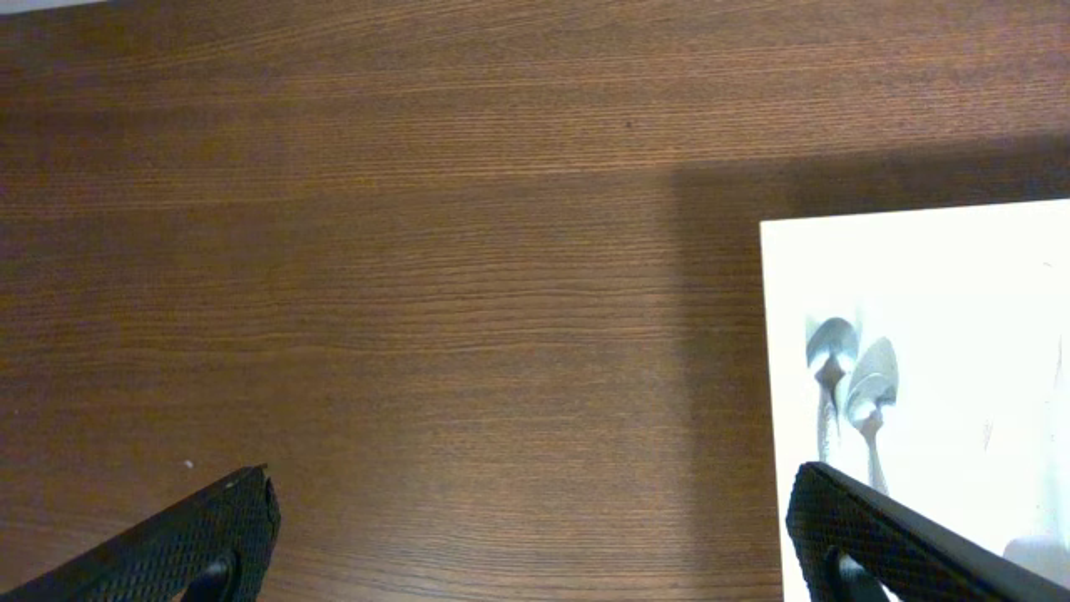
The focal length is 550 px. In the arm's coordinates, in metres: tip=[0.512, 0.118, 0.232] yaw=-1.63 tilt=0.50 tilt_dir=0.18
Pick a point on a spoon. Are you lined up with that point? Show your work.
Spoon: at (833, 341)
Going straight down, the gripper lands at: (585, 370)
Offset right in the picture ≈ 0.143 m
Offset up in the picture ≈ 0.020 m
Picture right, in the arm's axes = (cos(yaw), sin(yaw)) = (cos(-1.63), sin(-1.63)) = (-0.059, -0.998)
Picture up, in the arm's axes = (-sin(yaw), cos(yaw)) = (0.998, -0.059)
Move = offset right × picture right + offset up × picture up = 0.143 × (-0.059, -0.998) + 0.020 × (0.998, -0.059) = (0.012, -0.144) m
Target = tip + move = (0.512, 0.118) + (0.012, -0.144) = (0.524, -0.026) m
Distance to move = √(0.012² + (-0.144)²) = 0.144 m
Lined up (within 0.02 m)? 0.144 ≥ 0.02, so no
